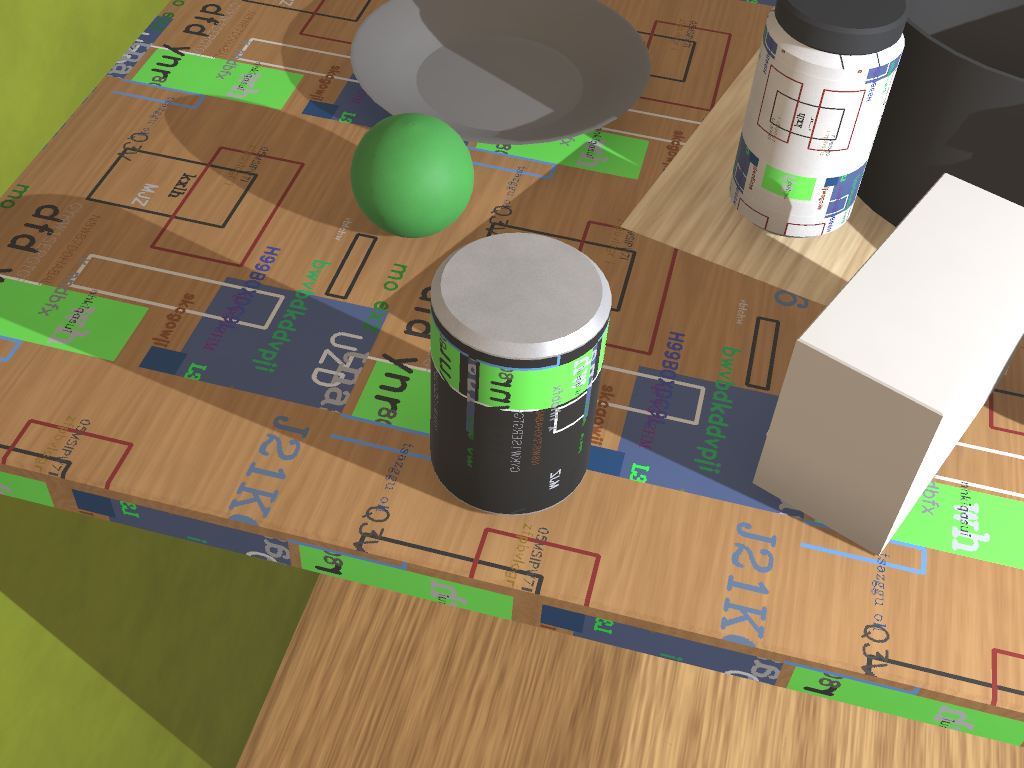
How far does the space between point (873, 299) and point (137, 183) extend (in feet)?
1.366

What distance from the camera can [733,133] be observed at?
76.9 cm

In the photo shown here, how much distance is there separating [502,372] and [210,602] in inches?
30.74

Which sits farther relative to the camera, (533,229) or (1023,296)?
(533,229)

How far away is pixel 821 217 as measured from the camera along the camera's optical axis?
68.8 cm

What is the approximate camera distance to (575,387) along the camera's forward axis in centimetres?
50.8

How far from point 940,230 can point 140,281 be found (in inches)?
15.76

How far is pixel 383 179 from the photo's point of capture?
0.643 meters

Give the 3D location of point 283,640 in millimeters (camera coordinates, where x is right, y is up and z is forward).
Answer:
(-269, -302, 1467)

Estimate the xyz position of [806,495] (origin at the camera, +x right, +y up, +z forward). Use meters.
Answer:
(0.133, -0.050, 0.563)

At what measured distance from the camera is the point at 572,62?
31.79 inches

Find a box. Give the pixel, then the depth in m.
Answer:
(899, 364), 0.504 m

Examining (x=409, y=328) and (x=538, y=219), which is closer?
(x=409, y=328)

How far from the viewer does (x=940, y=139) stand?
66.2 cm

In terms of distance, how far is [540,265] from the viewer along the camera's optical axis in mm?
514

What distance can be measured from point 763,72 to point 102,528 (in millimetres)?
576

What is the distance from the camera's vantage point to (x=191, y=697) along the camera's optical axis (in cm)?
119.2

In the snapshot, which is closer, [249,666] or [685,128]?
[685,128]

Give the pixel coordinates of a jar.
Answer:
(815, 111)
